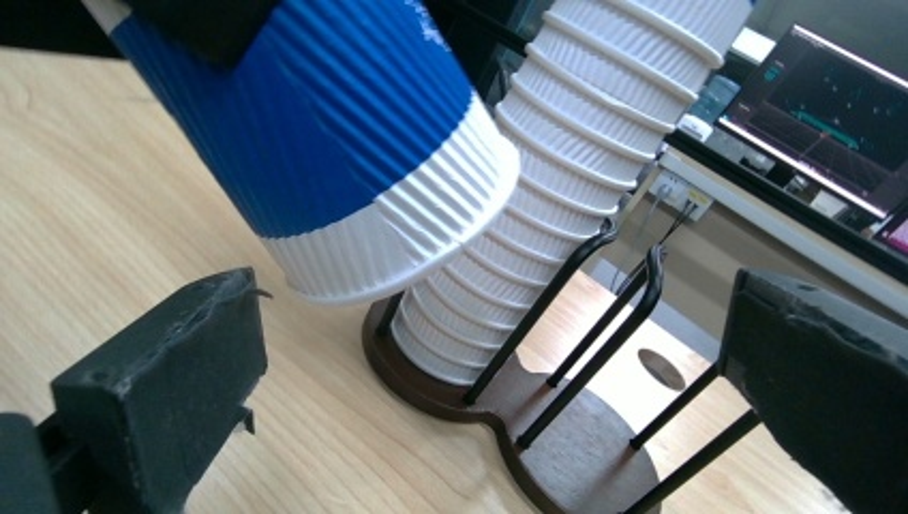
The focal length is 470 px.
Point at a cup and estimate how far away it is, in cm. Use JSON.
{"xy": [322, 138], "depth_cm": 8.5}
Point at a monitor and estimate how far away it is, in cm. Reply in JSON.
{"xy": [823, 97], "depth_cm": 147.1}
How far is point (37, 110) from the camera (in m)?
0.316
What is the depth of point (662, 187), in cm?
142.2
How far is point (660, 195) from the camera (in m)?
1.433
